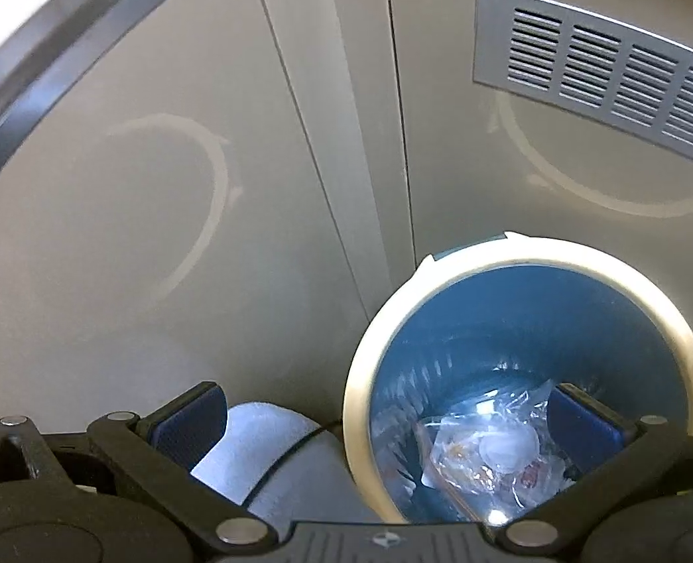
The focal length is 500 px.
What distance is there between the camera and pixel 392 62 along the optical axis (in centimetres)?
34.8

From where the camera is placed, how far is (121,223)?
24.4cm

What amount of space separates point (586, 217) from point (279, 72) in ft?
0.873

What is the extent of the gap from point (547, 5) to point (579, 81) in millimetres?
58

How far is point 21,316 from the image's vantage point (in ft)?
0.661

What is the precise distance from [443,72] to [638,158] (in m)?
0.152

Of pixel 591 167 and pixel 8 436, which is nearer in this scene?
pixel 8 436

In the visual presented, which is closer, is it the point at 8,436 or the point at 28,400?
the point at 8,436

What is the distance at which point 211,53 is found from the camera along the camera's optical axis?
0.248 metres

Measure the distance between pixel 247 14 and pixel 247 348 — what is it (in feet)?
0.870

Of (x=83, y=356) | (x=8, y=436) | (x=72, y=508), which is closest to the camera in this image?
(x=72, y=508)

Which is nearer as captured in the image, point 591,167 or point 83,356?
point 83,356

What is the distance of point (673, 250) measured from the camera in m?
0.340

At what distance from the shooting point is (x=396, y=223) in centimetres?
54.0

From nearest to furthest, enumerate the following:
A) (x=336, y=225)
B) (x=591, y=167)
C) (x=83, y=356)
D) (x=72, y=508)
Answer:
1. (x=72, y=508)
2. (x=83, y=356)
3. (x=591, y=167)
4. (x=336, y=225)

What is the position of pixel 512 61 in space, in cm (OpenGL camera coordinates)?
(10.7, 14.6, -29.1)

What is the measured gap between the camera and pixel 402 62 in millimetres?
344

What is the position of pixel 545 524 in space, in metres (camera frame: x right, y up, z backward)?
(0.027, -0.035, -0.060)

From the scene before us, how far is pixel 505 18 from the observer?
265 millimetres

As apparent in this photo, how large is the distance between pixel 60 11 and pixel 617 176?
0.359 meters

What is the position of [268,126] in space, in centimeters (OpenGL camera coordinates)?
(-5.5, 10.5, -32.5)

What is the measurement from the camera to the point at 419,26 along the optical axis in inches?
12.08

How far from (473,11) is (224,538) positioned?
31.1 cm
